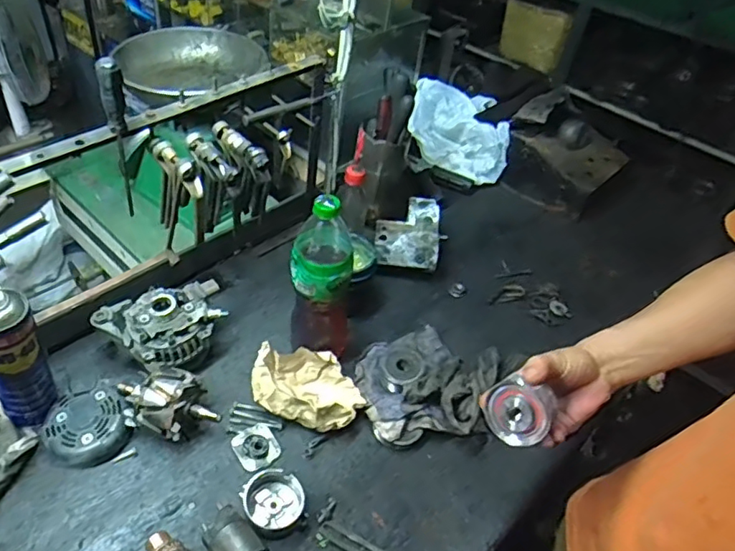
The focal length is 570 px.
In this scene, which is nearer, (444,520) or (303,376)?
(444,520)

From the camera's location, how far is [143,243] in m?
1.029

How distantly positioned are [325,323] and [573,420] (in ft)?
1.056

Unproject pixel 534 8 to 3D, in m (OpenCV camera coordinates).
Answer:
(0.558, -0.900, 1.977)

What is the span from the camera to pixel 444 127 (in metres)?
1.171

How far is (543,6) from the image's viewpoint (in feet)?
6.610

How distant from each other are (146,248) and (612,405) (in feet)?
2.672

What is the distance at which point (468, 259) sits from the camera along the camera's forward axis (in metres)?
1.003

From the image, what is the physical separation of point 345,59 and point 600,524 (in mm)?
699

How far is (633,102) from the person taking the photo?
206.0 centimetres

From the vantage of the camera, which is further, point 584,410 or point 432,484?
point 432,484

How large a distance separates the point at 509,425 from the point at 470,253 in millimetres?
475

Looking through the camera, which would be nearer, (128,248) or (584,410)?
(584,410)

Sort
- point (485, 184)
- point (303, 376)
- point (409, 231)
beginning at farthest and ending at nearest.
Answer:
1. point (485, 184)
2. point (409, 231)
3. point (303, 376)

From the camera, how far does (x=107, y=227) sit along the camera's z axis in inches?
42.35

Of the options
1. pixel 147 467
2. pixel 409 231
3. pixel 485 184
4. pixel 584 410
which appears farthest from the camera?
pixel 485 184

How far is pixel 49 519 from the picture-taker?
0.634 meters

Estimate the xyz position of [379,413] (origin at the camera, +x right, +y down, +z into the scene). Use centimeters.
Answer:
(1.5, 18.3, 76.7)

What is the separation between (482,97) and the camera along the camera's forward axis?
3.865 ft

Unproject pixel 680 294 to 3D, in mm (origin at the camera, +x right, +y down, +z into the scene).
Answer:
(352, 21, 677)

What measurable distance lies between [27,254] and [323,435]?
1.260 meters

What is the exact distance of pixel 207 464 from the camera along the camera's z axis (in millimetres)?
703

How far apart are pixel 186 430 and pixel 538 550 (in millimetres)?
549
